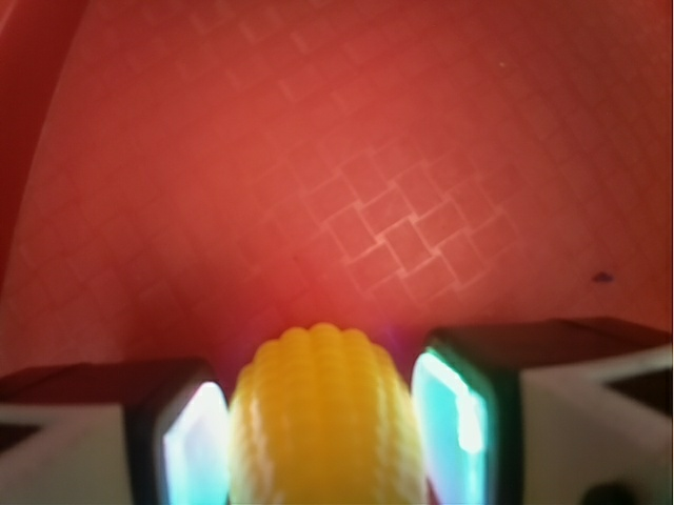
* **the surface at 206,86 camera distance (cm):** 7.1
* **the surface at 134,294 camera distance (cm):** 6.8
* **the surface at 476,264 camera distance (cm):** 7.1
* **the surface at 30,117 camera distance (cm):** 6.6
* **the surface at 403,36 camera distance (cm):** 7.4
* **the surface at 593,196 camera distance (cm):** 7.3
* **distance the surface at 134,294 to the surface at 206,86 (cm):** 4.5
